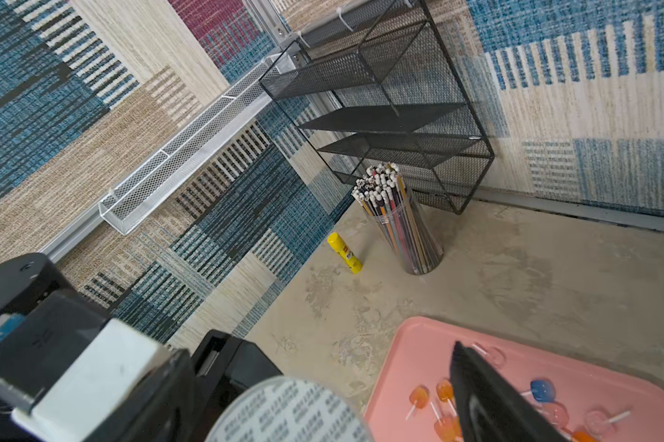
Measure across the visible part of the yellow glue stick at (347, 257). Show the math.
True size ≈ 10.1 cm
Edges: (329, 234), (359, 271)
Size in the image = √((359 − 329)² + (271 − 234)²) = 48 px
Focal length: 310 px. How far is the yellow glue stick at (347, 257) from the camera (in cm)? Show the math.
Distance from the camera = focal length × true size ÷ size in the image = 310 × 10.1 ÷ 48 = 65.2 cm
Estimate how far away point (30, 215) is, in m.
0.544
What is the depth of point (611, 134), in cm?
40.7
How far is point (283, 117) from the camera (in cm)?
77.4
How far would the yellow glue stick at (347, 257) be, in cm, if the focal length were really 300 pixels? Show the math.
Distance from the camera = focal length × true size ÷ size in the image = 300 × 10.1 ÷ 48 = 63.1 cm
